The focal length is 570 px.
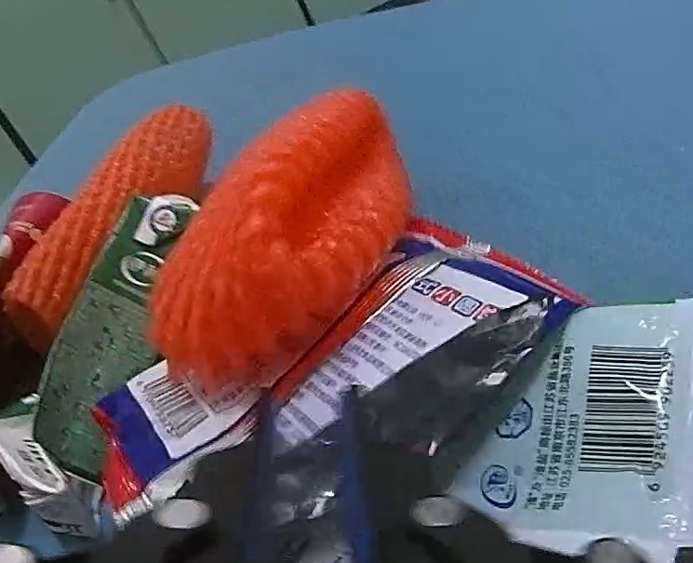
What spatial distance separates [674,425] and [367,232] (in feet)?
0.30

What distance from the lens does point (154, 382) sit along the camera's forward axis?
160mm

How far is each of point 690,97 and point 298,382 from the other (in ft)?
0.67

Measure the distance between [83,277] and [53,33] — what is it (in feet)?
4.33

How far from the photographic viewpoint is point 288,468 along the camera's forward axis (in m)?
0.13

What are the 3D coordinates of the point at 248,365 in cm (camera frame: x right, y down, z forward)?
(-2.4, 2.1, 14.0)

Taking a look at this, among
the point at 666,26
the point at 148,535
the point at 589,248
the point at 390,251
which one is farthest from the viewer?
the point at 666,26

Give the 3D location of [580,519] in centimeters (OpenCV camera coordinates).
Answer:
(5.3, 5.3, 11.2)

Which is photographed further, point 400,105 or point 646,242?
point 400,105

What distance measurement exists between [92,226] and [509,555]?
0.20 meters

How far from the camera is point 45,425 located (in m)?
0.17

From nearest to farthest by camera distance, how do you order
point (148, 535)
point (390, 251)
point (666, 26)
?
point (148, 535) → point (390, 251) → point (666, 26)

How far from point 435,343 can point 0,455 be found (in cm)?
14.6

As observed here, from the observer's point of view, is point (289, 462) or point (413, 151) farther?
point (413, 151)

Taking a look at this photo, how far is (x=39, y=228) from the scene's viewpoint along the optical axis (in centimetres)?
22.0

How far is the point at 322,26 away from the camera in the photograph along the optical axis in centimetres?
40.5

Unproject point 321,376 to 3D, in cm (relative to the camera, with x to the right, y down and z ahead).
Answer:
(-0.6, 2.3, 13.8)

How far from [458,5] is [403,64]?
0.08 metres

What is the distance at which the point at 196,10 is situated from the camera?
1365 mm

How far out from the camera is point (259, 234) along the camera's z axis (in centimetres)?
13.3

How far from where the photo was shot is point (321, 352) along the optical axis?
0.14m

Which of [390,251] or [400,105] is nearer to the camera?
[390,251]

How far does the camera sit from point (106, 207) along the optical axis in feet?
0.72
